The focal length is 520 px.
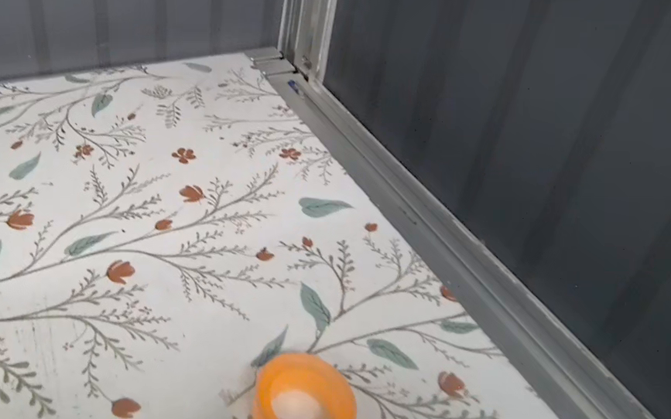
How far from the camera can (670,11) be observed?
28.2 centimetres

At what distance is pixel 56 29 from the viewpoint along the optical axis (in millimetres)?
412

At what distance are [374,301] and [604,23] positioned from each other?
17.4 centimetres

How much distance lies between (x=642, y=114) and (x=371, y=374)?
177mm

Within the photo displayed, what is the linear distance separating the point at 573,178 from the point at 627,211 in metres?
0.03

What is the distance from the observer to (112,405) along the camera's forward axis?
0.686 feet

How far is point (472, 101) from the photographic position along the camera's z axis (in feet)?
1.28

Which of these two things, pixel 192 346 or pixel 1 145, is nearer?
pixel 192 346

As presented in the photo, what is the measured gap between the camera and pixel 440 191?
1.428ft

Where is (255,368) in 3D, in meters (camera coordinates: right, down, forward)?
(-0.038, 0.068, 0.241)

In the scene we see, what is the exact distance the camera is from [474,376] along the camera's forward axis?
0.27 meters

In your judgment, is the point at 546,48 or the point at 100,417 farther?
the point at 546,48

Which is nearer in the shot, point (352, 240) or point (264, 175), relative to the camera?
point (352, 240)

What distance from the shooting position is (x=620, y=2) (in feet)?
0.98

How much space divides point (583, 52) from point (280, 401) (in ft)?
0.77

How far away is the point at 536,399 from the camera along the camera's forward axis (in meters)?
0.27

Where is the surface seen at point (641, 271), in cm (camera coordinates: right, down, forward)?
(14.5, 2.8, 32.1)
